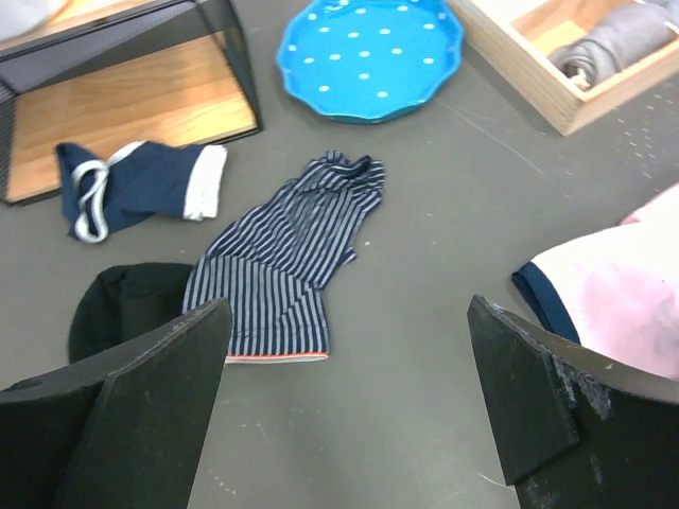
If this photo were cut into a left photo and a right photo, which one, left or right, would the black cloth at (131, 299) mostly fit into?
Left

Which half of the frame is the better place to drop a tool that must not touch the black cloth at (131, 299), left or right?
Right

